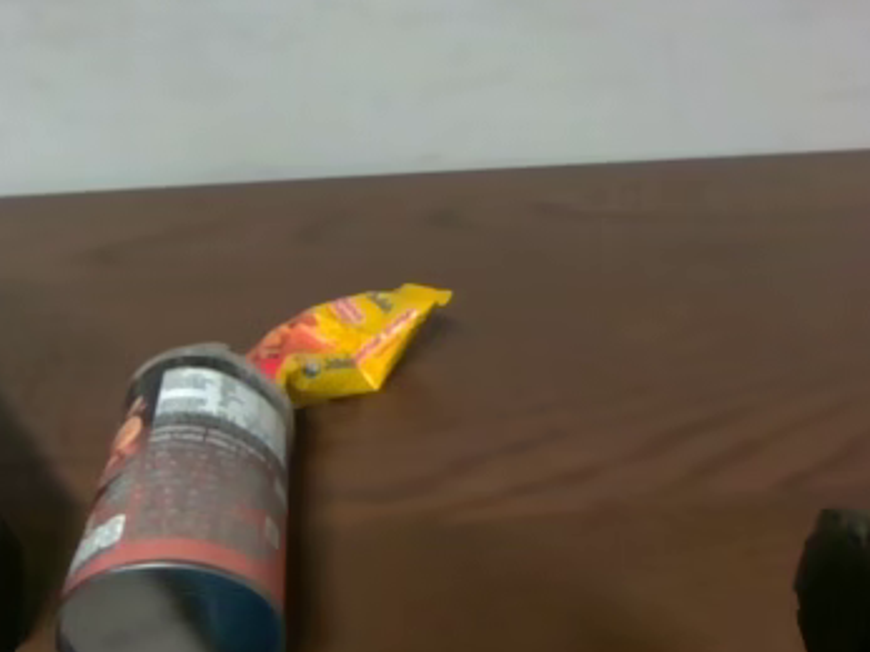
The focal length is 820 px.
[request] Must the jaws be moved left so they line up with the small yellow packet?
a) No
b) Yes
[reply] b
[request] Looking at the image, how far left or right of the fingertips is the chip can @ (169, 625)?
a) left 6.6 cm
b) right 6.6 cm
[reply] a
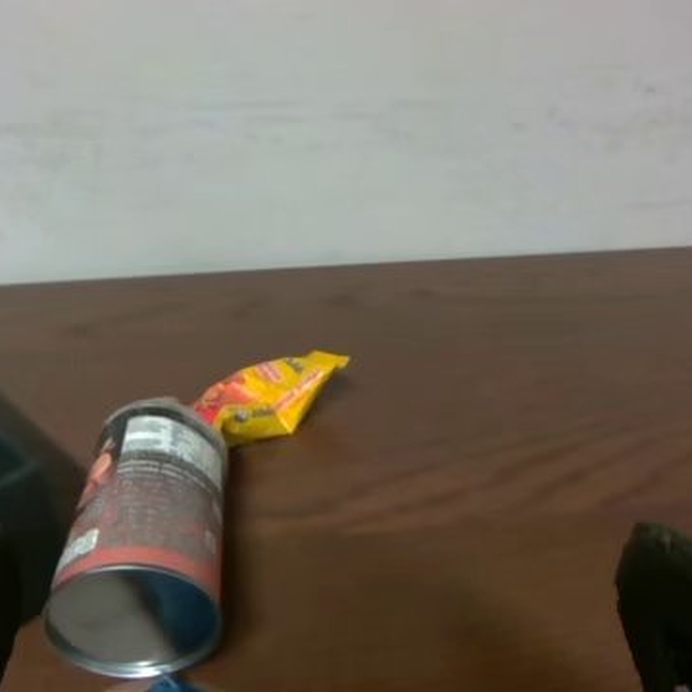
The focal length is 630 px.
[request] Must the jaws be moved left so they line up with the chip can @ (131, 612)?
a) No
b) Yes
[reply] b
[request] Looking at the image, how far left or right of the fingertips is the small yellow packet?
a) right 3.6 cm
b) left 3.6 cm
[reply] b
